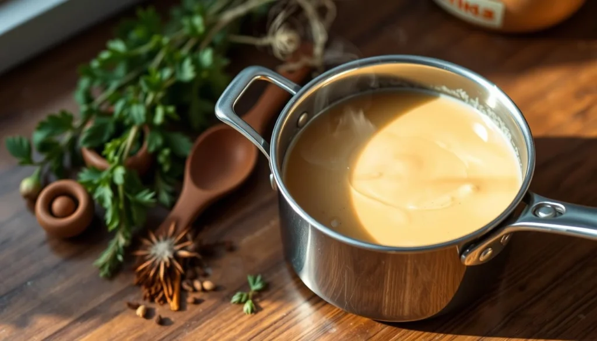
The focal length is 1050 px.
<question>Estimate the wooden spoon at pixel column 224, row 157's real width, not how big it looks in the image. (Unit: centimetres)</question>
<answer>4.2</answer>
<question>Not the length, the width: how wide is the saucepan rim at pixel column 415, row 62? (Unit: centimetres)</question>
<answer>15.6</answer>
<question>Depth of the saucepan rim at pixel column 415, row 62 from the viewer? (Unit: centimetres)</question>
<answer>66.7</answer>
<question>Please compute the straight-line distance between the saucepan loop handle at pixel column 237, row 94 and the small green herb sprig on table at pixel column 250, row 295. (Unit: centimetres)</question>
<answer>12.8</answer>
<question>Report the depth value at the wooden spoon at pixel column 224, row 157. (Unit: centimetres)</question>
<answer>72.3</answer>
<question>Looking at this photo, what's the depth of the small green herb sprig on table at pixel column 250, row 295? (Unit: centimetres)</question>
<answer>66.2</answer>
